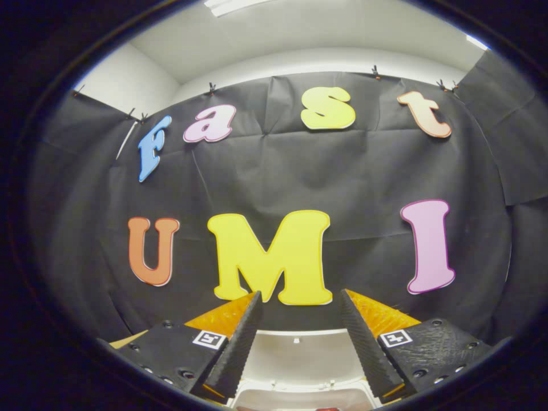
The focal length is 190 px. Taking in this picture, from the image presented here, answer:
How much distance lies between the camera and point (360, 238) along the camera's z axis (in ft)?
1.41

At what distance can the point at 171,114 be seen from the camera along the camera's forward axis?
70.9cm

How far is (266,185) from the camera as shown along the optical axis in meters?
0.53

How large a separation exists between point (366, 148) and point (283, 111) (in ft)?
1.08

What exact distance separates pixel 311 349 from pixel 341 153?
678 millimetres

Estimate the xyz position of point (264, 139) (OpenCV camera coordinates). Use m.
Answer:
(-0.038, -0.248, 0.572)

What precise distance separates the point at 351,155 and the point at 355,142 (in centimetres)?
5.9

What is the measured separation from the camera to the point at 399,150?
1.458 ft

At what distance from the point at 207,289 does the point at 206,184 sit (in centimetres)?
37.2

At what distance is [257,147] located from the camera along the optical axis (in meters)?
0.57

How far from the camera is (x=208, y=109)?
657 millimetres

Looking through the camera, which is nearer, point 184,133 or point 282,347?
point 282,347

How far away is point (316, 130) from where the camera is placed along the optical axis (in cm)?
53.8

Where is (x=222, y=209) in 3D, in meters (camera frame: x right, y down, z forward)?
(-0.155, 0.012, 0.530)

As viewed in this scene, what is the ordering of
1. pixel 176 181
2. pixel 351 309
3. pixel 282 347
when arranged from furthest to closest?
pixel 176 181, pixel 282 347, pixel 351 309

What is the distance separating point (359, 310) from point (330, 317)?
16.73 inches

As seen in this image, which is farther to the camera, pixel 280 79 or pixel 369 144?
pixel 280 79

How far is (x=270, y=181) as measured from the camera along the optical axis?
20.74 inches

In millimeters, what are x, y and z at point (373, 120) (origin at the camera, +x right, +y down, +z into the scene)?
(324, -337, 491)

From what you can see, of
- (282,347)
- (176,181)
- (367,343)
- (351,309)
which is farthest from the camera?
(176,181)

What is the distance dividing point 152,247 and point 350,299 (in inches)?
27.15

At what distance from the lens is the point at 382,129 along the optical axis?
476 mm

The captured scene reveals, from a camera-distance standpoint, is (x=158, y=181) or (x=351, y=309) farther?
(x=158, y=181)
